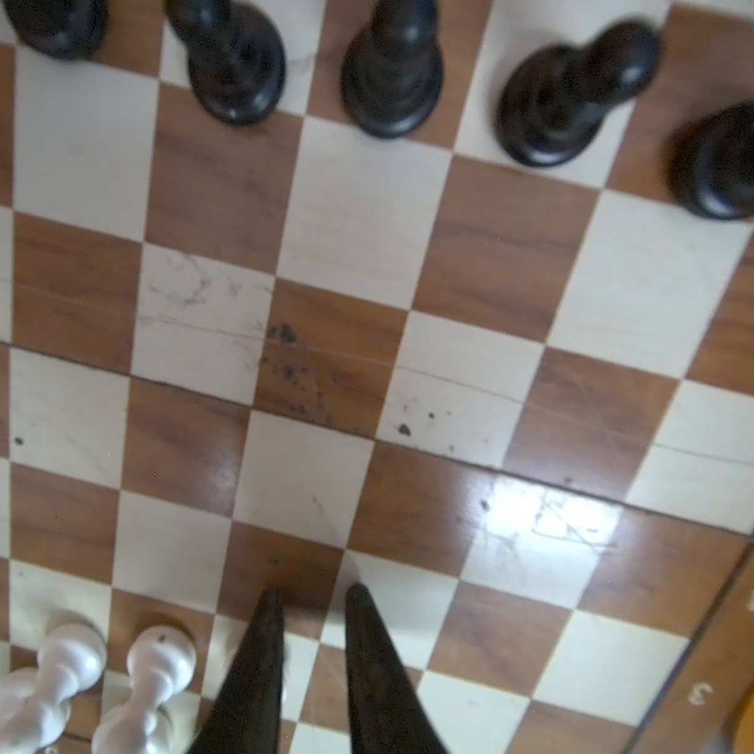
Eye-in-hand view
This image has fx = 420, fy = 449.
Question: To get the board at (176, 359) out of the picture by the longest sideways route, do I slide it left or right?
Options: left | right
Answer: right

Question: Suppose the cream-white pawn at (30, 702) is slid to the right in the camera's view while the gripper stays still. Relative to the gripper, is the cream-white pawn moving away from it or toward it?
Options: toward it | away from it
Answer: toward it

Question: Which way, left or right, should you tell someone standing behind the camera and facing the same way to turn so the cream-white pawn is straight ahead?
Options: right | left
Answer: left

